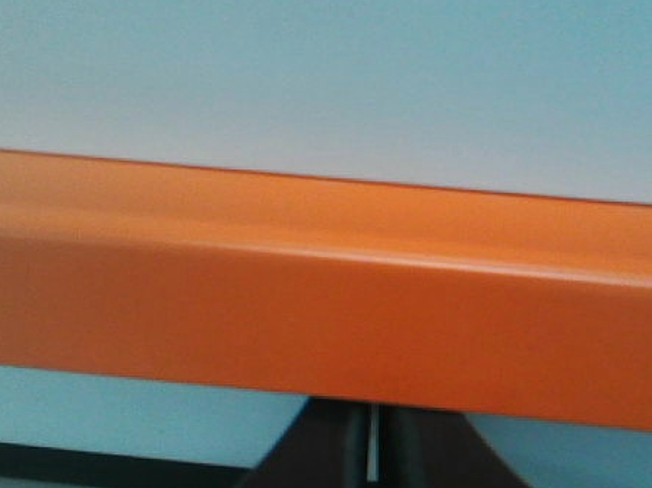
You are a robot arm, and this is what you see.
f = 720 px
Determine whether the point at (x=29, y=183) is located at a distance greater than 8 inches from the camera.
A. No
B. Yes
A
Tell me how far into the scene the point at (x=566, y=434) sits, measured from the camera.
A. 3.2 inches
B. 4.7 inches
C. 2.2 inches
B
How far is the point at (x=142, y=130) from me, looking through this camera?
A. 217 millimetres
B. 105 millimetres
B
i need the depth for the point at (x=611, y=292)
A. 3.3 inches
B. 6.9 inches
A
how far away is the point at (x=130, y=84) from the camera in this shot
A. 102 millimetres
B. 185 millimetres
A
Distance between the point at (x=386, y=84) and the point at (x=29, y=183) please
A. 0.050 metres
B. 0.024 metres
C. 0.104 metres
A
